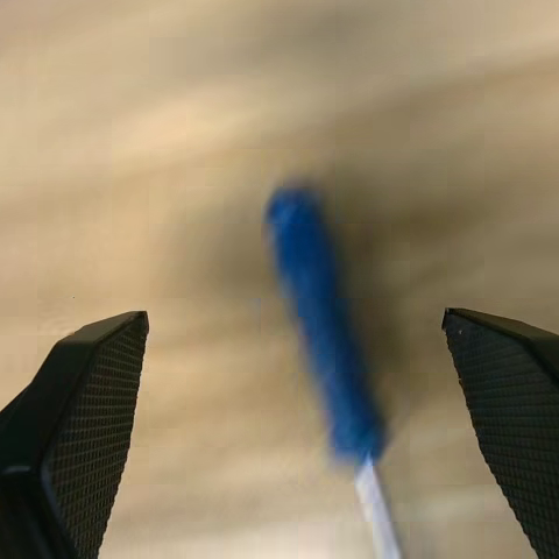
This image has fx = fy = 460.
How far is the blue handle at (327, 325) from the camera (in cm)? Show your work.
Physical span ≈ 1.7 cm
Edges: (300, 333), (350, 319)
Apparent span = √((350 − 300)² + (333 − 319)²) = 52 px
Depth = focal length × physical span ÷ apparent span = 460 × 1.7 ÷ 52 = 15.0 cm
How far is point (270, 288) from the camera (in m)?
0.159
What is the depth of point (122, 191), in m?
0.184
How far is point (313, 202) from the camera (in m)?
0.164
